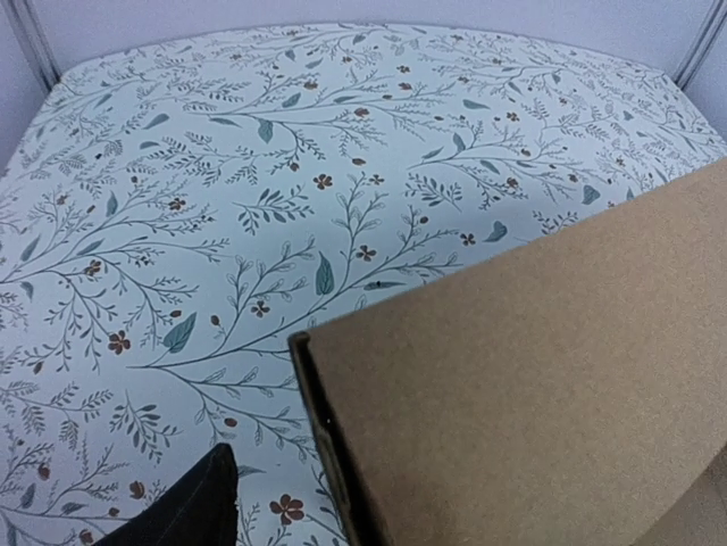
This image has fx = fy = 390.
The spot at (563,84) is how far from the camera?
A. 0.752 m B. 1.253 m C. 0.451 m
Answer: C. 0.451 m
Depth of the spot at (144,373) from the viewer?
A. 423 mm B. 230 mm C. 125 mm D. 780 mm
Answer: B. 230 mm
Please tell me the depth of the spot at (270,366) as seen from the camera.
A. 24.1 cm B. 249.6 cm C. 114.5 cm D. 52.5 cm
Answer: A. 24.1 cm
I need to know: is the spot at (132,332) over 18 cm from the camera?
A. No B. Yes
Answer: B. Yes
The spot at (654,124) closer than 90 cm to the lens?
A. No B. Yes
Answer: B. Yes
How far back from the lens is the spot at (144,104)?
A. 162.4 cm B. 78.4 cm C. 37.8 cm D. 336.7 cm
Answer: C. 37.8 cm
